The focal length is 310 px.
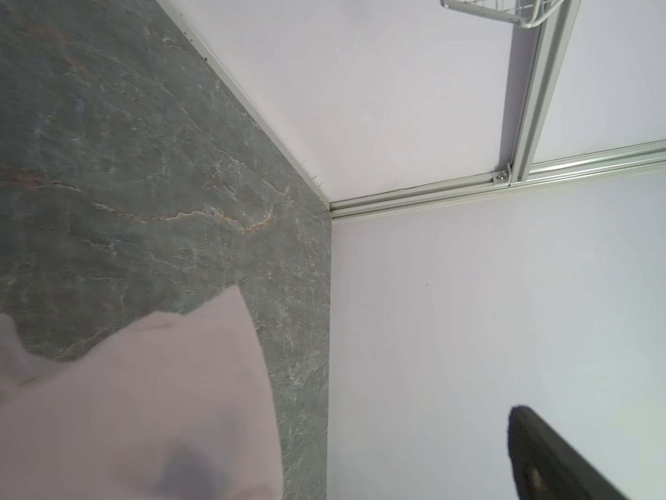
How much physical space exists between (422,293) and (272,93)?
41.5 cm

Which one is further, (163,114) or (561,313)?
(561,313)

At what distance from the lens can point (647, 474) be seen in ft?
1.289

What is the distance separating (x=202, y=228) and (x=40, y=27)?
0.546 ft

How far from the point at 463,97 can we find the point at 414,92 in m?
0.077

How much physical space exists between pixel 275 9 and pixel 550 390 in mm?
636

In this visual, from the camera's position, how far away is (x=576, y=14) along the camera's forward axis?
0.980 feet

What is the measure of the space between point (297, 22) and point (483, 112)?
0.987ft

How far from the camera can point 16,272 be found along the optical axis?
0.644 feet

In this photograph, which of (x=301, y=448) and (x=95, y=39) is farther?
(x=301, y=448)

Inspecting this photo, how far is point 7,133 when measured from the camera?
202mm

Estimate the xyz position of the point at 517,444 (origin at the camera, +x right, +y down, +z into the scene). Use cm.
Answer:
(5.3, 5.2, 8.1)

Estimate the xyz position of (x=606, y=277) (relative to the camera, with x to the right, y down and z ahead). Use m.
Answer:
(0.478, 0.044, 0.484)

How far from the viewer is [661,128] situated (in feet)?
1.516

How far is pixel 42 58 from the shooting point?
22.2cm

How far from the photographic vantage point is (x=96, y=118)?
247 millimetres

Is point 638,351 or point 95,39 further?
point 638,351

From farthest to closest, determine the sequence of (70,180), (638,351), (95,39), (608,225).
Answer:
(608,225)
(638,351)
(95,39)
(70,180)

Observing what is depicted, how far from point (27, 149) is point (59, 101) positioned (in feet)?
0.134

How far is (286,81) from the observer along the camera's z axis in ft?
1.401

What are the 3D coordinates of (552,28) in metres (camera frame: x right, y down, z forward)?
(0.243, -0.229, 0.315)

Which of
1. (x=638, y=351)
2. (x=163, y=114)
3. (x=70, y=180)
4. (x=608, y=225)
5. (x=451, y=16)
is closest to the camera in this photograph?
(x=70, y=180)

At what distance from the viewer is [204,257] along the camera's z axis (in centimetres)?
32.6
